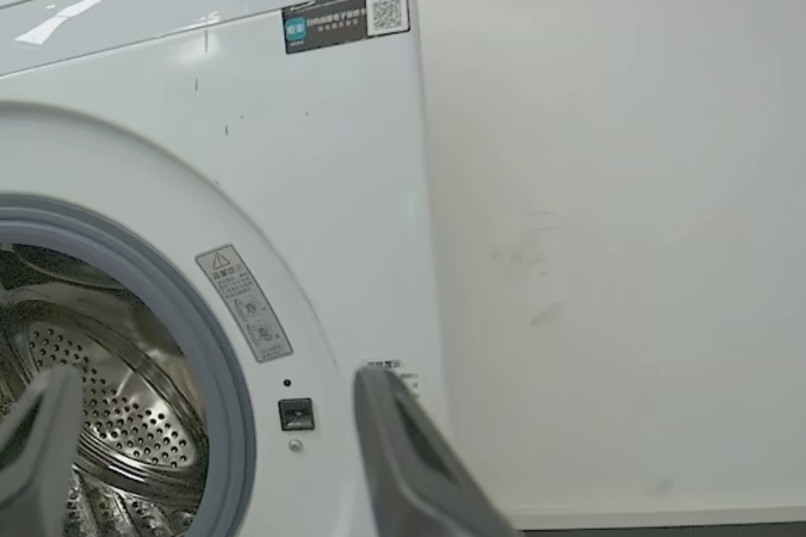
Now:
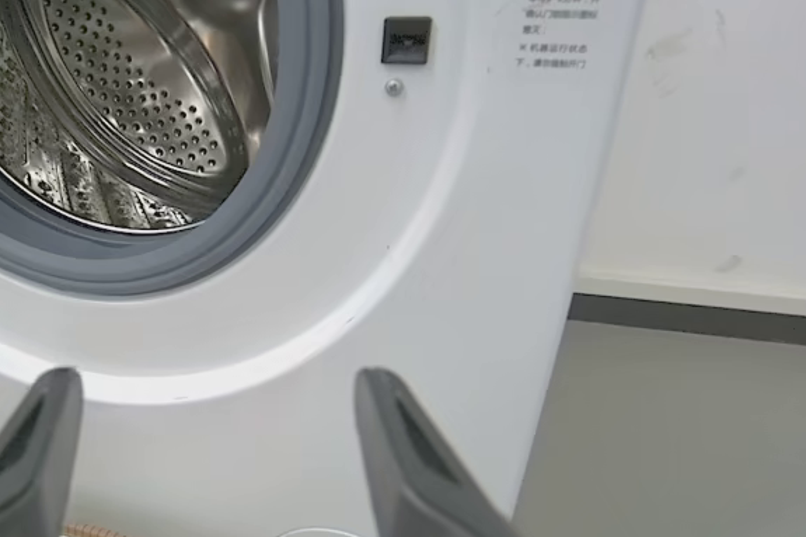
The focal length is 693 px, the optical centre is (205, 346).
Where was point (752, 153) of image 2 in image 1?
[646, 389]
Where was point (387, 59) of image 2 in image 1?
[286, 427]
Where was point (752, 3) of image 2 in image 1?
[604, 276]
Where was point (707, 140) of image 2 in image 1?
[605, 384]
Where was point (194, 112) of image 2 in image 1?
[162, 419]
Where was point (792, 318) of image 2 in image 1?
[736, 525]
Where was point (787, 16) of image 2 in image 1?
[636, 281]
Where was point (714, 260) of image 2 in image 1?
[647, 482]
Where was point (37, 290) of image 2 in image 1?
out of view
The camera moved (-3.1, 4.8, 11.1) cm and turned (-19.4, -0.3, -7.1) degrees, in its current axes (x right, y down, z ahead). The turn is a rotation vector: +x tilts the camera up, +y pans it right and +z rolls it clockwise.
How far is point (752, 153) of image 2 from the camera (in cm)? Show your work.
In image 1: (646, 389)
Lens distortion: too large to triangulate
Depth ≈ 80.5 cm
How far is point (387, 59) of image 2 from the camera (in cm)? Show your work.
In image 1: (286, 427)
Lens distortion: small
Corrected for the turn = (286, 427) rotated by (19.4, 0.3, 7.1) degrees = (295, 200)
Parallax in y = 200 - 59 = 141 px
Pixels from centre = 200 - 346 = -146 px
Depth = (focal length · move down - pixels from centre · move ahead) / parallax = (693 · 4.8 - (-146) · 11.1) / 141 = (3326.4 - (-1620.6)) / 141 = 4947 / 141 = 35.1 cm
